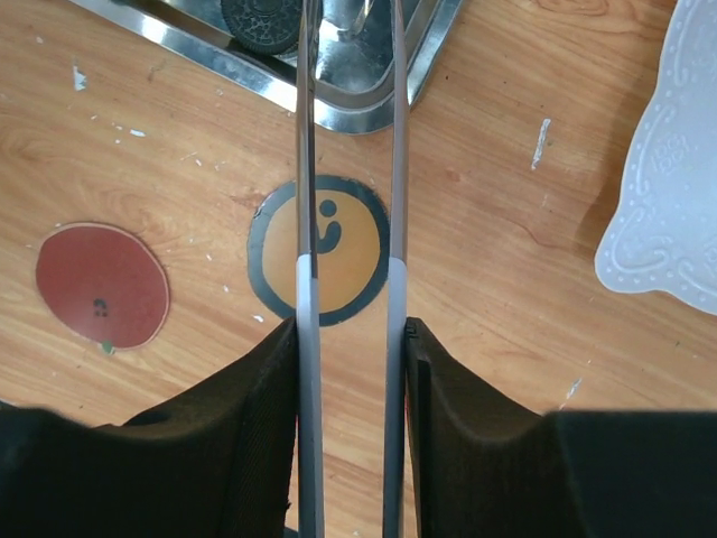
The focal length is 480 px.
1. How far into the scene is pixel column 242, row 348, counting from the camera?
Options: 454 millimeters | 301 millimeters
301 millimeters
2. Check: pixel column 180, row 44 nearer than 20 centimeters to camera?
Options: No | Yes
No
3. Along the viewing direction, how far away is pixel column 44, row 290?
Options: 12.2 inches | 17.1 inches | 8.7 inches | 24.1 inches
12.2 inches
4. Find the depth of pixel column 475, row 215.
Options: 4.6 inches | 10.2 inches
10.2 inches
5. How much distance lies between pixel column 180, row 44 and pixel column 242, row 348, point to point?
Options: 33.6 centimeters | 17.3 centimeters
17.3 centimeters
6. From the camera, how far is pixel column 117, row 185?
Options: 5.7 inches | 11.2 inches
11.2 inches
